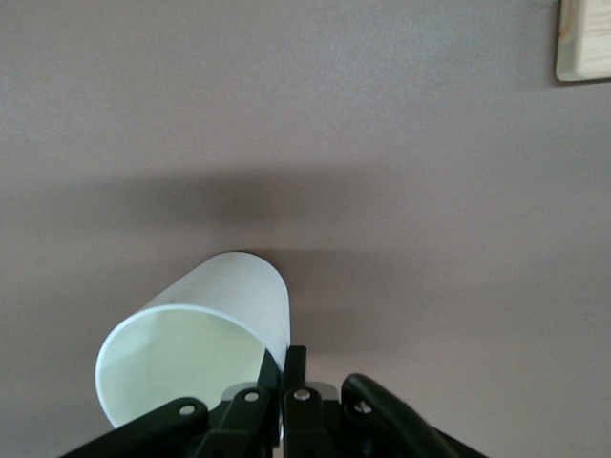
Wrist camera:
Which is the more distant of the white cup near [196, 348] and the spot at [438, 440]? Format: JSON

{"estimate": "white cup near [196, 348]"}

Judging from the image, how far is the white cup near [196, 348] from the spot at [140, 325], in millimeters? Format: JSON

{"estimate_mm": 37}

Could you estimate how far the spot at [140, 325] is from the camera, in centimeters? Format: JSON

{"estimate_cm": 16.4}

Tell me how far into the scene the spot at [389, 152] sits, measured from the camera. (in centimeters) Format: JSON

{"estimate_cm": 18.7}

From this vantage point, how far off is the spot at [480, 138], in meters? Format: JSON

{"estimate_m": 0.184}

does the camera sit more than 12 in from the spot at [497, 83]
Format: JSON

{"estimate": false}

